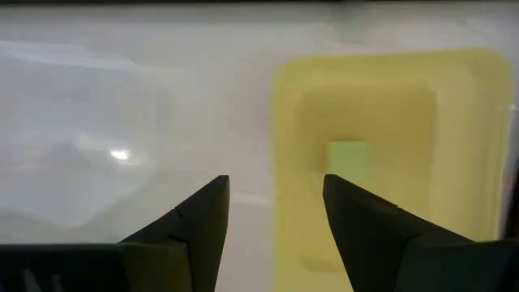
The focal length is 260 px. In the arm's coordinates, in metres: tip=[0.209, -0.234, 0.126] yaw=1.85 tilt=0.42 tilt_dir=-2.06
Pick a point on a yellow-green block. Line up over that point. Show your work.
Yellow-green block: pixel (346, 152)
Where the gripper would land: (314, 156)
Gap right in the picture ~ 0.027 m
Gap up in the picture ~ 0.007 m
Picture right, in the arm's axes = (cos(yaw), sin(yaw)) = (cos(1.85), sin(1.85)) = (-0.276, 0.961)
Picture up, in the arm's axes = (-sin(yaw), cos(yaw)) = (-0.961, -0.276)
Move = gap right * picture right + gap up * picture up = 0.027 * (-0.276, 0.961) + 0.007 * (-0.961, -0.276) = (-0.014, 0.024) m
New position = tip + move = (0.209, -0.234) + (-0.014, 0.024) = (0.195, -0.210) m
Length of the move = sqrt((-0.014)**2 + 0.024**2) = 0.028 m
Already lined up (within 0.02 m)? 0.028 >= 0.02, so no
